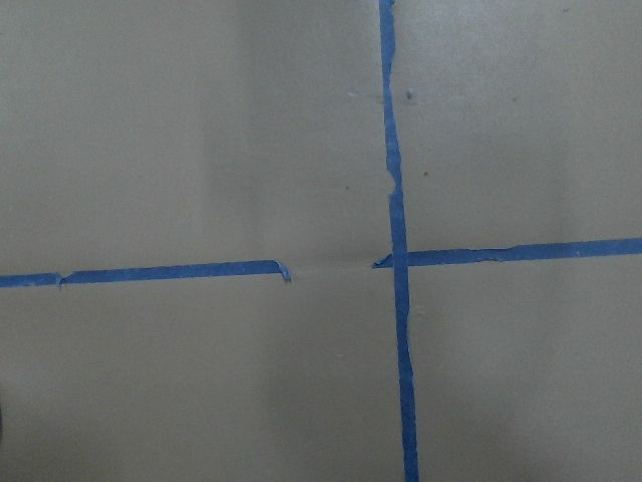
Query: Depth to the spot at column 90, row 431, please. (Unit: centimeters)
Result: 36.2 centimetres or so.
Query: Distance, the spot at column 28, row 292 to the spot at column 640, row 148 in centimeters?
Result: 46.1 centimetres
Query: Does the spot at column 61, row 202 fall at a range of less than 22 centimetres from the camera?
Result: No.
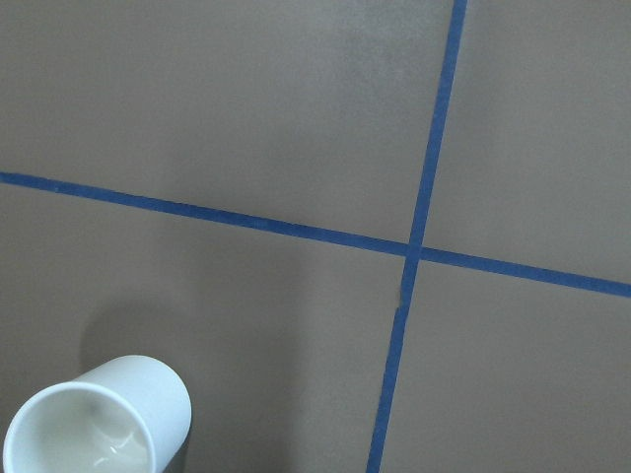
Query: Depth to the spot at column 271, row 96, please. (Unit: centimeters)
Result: 35.6 centimetres or so.
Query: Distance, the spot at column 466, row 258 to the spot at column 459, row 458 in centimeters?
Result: 15.5 centimetres
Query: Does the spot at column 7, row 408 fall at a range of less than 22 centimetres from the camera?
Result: No.
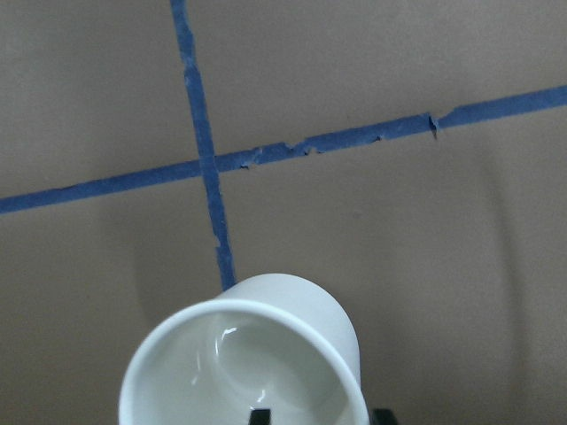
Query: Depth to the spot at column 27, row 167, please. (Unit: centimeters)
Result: 25.5 centimetres or so.
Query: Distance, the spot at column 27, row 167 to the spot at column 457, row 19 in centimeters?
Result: 26.4 centimetres
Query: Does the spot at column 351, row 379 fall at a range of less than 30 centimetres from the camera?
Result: Yes.
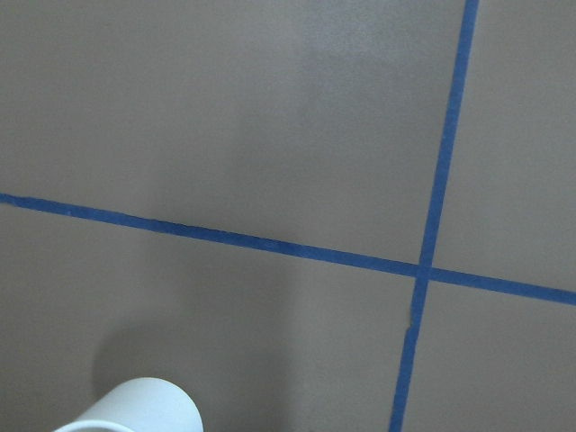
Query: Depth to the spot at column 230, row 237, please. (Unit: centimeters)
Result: 32.8 centimetres or so.
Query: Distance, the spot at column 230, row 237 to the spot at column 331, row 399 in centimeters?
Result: 15.1 centimetres
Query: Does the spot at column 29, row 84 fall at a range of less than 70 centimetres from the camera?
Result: Yes.
